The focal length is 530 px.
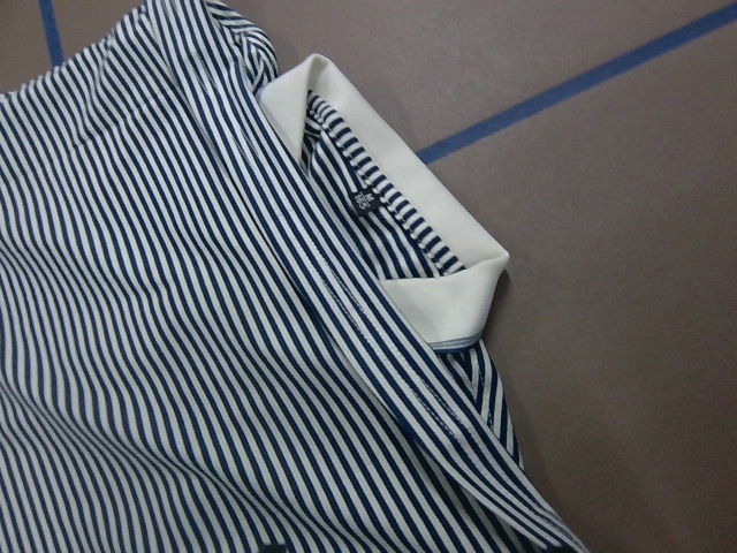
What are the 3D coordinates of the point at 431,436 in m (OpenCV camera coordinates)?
(0.027, 0.070, 0.232)

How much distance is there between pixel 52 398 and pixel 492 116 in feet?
0.919

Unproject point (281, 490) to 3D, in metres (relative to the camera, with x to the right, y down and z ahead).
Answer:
(-0.041, 0.099, 0.245)

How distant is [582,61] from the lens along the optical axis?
0.933 ft

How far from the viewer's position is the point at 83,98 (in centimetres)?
34.6

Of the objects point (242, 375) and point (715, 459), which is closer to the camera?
point (715, 459)

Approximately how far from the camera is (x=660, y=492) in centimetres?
22.2

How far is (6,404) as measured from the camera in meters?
0.289

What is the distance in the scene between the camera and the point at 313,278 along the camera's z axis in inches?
10.53

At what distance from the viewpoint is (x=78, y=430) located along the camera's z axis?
0.273 m

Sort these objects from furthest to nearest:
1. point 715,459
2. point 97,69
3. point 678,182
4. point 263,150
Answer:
point 97,69 → point 263,150 → point 678,182 → point 715,459

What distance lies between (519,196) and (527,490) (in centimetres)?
14.0

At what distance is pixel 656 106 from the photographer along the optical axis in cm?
26.9

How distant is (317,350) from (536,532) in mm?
122

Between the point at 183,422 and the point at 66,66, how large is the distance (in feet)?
0.836

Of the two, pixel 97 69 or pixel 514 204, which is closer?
pixel 514 204

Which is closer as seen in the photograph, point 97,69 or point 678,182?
point 678,182

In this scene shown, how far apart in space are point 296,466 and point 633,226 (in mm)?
197

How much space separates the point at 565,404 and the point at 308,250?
14.4 cm

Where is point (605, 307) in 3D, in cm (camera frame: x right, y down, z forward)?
(11.0, 1.5, 24.8)

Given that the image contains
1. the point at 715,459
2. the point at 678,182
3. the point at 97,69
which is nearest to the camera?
the point at 715,459

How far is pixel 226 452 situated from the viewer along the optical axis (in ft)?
0.843

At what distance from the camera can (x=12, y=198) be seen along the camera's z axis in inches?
13.09
